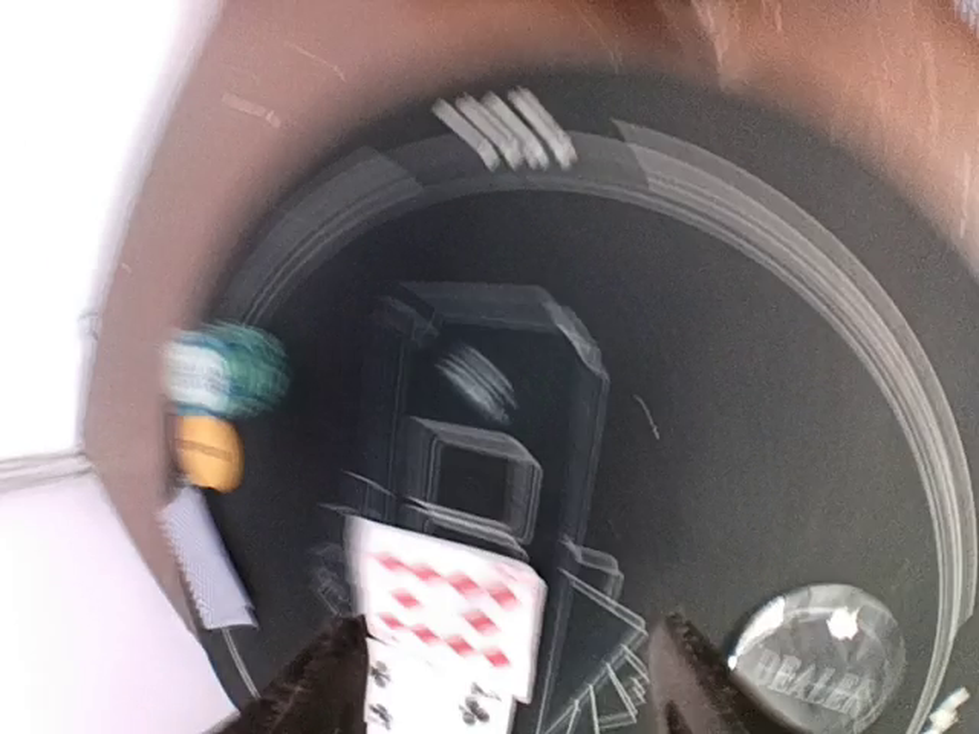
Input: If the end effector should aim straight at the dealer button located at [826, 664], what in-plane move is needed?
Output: right by 4.4in and down by 2.4in
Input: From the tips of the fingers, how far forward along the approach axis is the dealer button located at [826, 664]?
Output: about 0.9in
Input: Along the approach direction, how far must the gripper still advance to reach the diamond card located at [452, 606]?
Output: about 3.3in
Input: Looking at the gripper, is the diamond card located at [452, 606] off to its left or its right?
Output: left
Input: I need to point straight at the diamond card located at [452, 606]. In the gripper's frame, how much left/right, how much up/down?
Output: left by 1.0in and down by 3.5in
